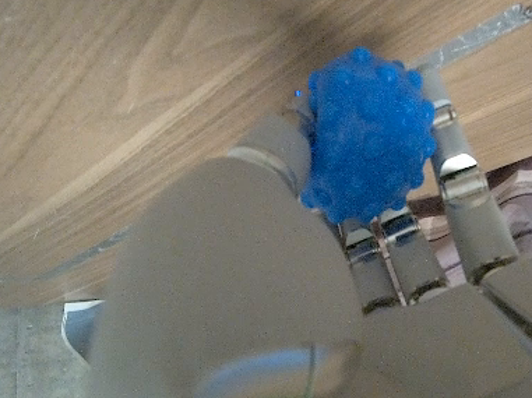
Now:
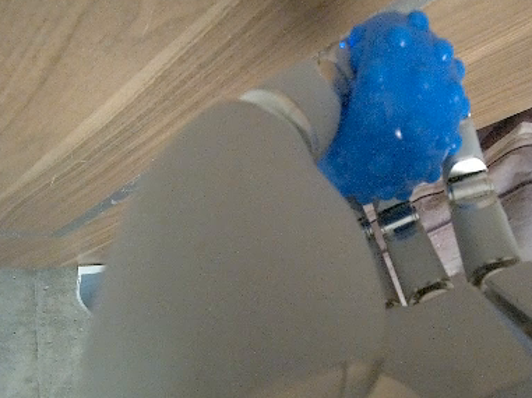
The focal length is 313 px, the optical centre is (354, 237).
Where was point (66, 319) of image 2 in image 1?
[49, 359]
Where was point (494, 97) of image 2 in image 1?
[491, 150]
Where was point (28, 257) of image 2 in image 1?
[11, 298]
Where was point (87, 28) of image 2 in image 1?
[69, 108]
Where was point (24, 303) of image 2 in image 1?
[5, 344]
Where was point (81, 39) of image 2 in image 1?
[63, 118]
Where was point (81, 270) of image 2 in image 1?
[68, 307]
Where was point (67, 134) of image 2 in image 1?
[50, 196]
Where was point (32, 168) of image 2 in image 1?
[14, 225]
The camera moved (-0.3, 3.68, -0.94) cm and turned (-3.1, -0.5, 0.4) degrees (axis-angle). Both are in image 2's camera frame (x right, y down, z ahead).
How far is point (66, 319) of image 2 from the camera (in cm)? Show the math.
Same point in image 1: (49, 359)
Lens distortion: small, but non-square pixels can throw off triangulation
Estimated depth ≈ 65.1 cm
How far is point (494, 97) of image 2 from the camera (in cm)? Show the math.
Same point in image 1: (491, 150)
Lens distortion: small, but non-square pixels can throw off triangulation
Estimated depth ≈ 36.0 cm
